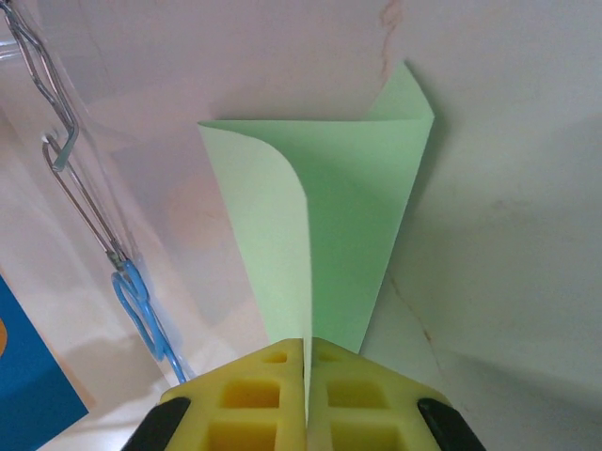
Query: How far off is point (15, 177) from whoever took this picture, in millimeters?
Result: 648 millimeters
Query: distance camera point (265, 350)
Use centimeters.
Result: 8.2 centimeters
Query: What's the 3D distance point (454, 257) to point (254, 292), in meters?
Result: 0.097 meters
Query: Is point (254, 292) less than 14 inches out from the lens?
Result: yes
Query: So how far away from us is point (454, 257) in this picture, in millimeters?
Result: 79 millimeters
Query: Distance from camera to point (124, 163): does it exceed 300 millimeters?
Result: no
